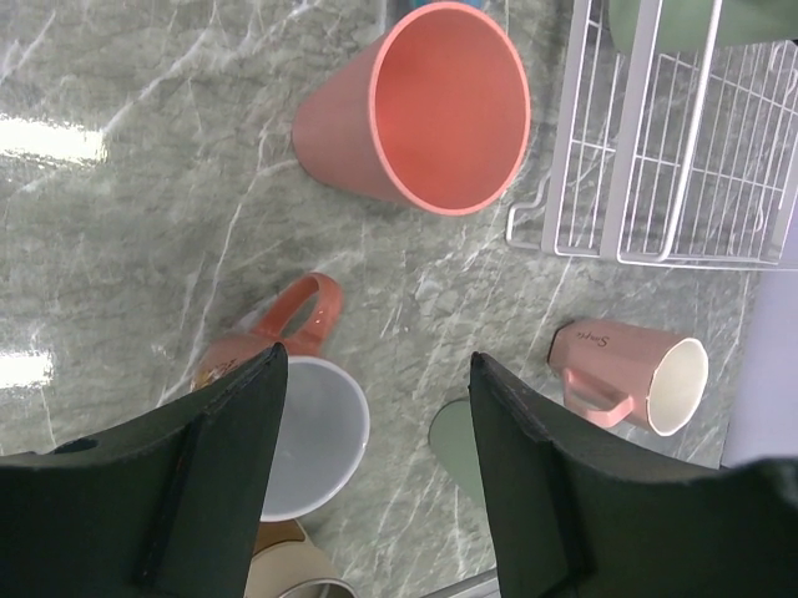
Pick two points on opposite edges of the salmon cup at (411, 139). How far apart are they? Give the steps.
True size ~ 10.4 cm
Edges: (350, 191), (516, 51)
Size in the image = sqrt((516 - 350)**2 + (191 - 51)**2) = 217 px
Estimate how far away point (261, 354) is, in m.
0.135
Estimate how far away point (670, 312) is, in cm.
57.0
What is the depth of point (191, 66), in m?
0.266
